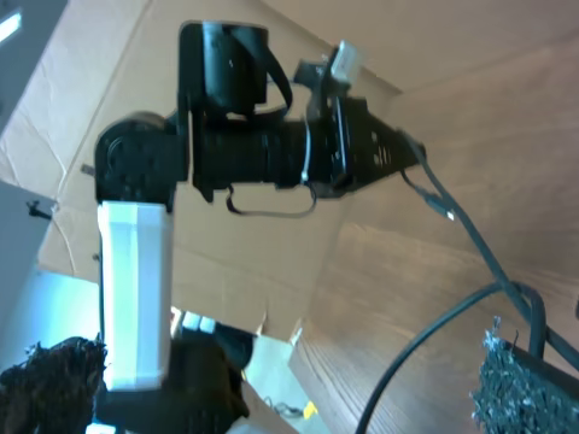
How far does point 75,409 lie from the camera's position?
0.085 meters

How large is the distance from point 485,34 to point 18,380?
0.801 meters

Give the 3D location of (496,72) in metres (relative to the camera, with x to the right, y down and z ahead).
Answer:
(0.393, -0.274, 0.730)

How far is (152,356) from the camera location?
13.88 inches

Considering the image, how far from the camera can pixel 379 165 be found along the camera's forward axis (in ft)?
1.121

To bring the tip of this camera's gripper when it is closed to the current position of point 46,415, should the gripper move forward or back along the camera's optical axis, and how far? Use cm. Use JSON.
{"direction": "back", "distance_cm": 1.7}

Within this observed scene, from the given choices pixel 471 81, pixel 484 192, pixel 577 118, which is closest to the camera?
pixel 577 118

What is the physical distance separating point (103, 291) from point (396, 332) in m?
0.545

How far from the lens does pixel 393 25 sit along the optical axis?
768 mm

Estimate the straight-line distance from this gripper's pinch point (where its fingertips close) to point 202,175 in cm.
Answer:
24.4

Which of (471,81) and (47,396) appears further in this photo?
(471,81)

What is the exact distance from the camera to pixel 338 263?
1.008 meters

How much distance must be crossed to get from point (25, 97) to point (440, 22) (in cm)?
87.9

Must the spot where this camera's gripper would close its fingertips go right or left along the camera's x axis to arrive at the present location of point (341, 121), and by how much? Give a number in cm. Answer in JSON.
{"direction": "right", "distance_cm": 4.1}

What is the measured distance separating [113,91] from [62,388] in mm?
959

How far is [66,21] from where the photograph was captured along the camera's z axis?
2.840ft

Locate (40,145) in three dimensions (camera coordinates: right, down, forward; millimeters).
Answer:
(-562, -162, 887)

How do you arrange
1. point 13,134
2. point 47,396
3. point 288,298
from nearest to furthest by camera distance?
point 47,396, point 13,134, point 288,298

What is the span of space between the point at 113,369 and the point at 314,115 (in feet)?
0.949

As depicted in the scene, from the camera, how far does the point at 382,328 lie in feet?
2.471

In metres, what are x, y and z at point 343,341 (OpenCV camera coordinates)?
(0.119, 0.275, 0.861)

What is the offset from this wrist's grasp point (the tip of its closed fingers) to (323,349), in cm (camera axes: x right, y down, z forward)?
(8.0, 27.5, 82.3)

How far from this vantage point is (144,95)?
3.030 feet

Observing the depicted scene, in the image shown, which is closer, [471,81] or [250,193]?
[471,81]

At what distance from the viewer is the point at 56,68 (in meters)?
0.873

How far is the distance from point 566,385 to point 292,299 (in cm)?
103.8

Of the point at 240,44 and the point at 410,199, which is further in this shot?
the point at 410,199
